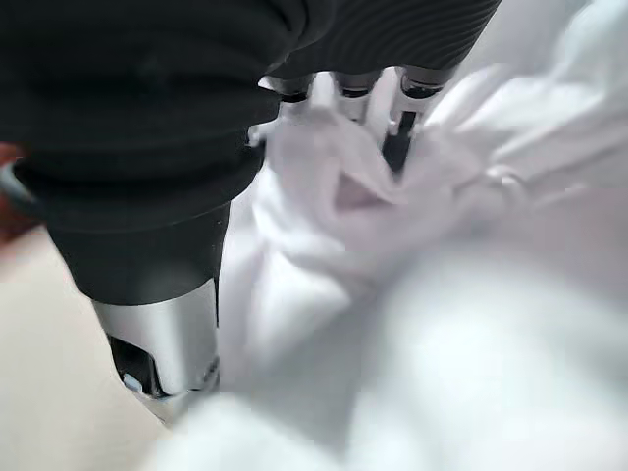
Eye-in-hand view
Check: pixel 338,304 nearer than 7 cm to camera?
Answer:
no
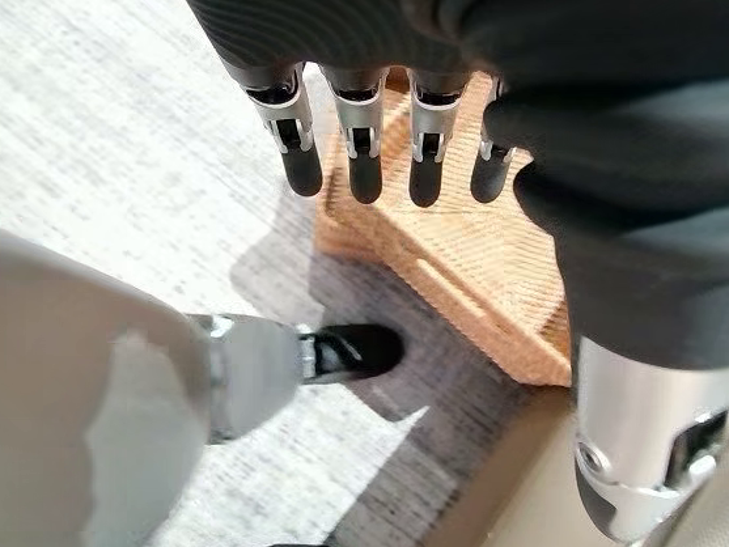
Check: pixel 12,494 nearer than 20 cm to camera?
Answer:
yes
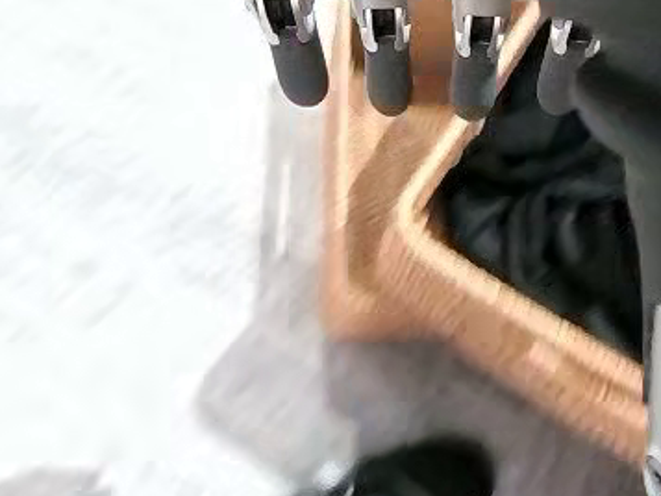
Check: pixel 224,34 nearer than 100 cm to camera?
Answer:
yes
